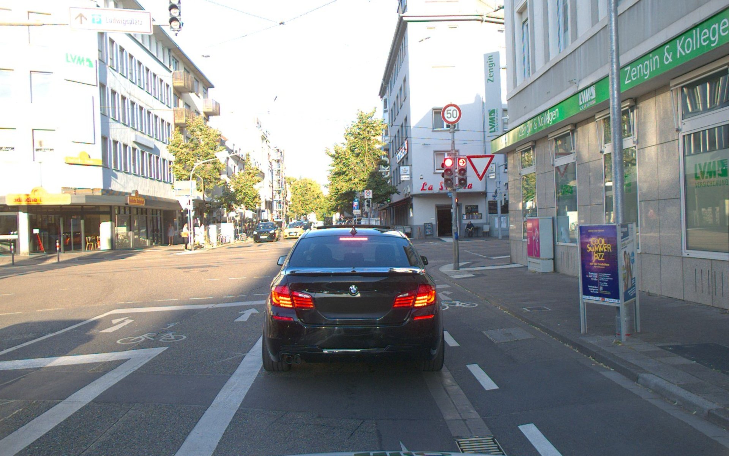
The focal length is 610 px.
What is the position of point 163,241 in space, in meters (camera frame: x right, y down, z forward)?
(-16.53, 1.34, 48.96)

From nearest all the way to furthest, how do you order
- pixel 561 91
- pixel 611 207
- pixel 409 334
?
pixel 409 334, pixel 611 207, pixel 561 91

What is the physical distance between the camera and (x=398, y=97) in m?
55.7

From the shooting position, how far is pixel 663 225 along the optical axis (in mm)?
10108

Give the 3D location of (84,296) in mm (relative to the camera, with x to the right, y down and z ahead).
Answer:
(-6400, 1530, 13719)

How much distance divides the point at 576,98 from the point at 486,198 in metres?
35.1

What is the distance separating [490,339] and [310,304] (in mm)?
3164

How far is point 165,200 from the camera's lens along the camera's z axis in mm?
49486

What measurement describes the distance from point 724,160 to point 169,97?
49.7 meters

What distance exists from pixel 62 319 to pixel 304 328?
21.7 feet

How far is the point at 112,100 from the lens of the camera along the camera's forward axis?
39.1 meters

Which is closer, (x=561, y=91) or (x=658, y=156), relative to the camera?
(x=658, y=156)

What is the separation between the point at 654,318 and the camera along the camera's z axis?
8.14m

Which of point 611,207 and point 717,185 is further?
point 611,207

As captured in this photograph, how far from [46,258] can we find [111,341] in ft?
92.2

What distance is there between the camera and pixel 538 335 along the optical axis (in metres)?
7.83

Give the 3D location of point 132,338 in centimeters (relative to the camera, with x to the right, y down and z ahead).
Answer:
(-329, 150, 847)

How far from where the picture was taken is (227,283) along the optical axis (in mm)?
15653

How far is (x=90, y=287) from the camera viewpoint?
612 inches

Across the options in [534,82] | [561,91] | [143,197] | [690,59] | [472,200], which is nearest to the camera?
[690,59]

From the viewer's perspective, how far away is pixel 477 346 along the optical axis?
24.6 ft

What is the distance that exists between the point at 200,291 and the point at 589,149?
9028mm

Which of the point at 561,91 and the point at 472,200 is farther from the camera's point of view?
the point at 472,200
